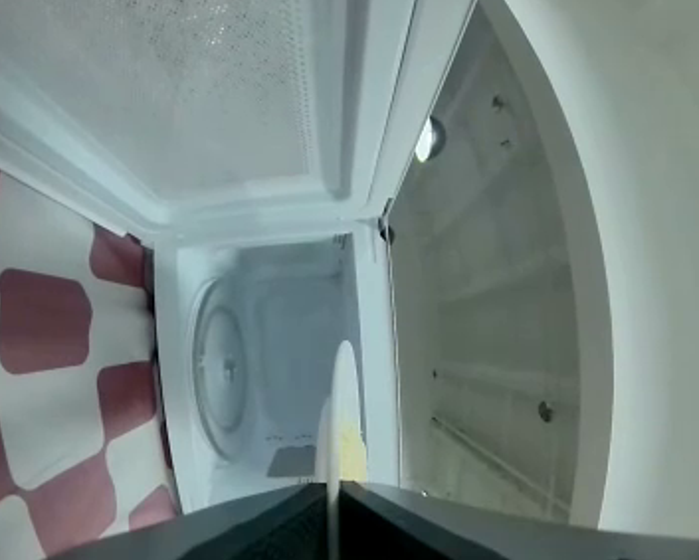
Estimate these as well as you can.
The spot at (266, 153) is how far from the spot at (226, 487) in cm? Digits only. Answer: 34.1
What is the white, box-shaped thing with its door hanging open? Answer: It is a microwave.
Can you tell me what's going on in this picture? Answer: A gripper holding something pale and thin, with a yellow patch, is in front of an open white microwave that stands on a checked cloth.
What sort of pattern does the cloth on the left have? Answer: red and white checks
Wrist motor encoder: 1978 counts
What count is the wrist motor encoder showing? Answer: The wrist motor encoder is showing 1978 counts.
